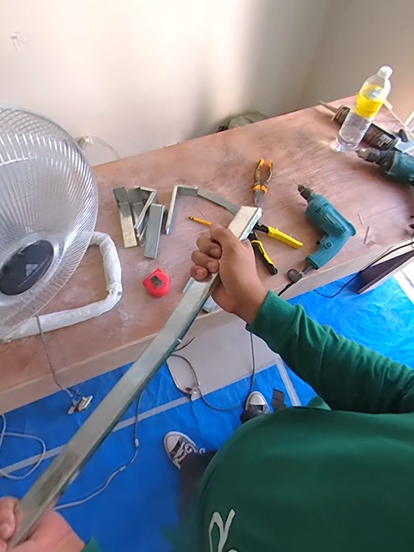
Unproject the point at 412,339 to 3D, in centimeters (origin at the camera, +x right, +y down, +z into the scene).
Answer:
(98.4, 30.7, 143.0)

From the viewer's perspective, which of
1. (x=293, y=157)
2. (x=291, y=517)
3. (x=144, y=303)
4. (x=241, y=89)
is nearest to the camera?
(x=291, y=517)

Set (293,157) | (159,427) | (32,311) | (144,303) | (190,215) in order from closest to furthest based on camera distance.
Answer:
(32,311), (144,303), (190,215), (293,157), (159,427)

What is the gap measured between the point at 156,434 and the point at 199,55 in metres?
1.77

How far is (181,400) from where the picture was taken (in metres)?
1.33

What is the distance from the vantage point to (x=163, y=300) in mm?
789

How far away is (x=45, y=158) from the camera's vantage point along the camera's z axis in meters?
0.47

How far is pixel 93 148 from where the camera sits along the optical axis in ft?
5.11

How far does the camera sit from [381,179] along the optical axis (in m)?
0.94

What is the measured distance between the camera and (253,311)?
0.41m

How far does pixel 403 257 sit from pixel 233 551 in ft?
3.97

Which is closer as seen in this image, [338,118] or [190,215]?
[190,215]

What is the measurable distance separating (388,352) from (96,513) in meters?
1.43

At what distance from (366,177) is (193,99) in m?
1.13

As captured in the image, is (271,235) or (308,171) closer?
(271,235)

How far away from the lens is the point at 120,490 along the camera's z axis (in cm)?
119.5

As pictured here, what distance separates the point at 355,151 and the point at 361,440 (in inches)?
36.62

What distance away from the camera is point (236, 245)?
40.9cm

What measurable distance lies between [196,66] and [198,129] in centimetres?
35.4

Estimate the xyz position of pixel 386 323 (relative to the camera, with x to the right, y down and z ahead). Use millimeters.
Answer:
(880, 234, 1460)

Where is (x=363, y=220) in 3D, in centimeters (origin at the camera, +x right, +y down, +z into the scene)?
(46.9, -16.6, 89.5)

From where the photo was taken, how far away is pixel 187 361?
4.542 feet

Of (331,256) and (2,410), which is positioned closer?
(331,256)
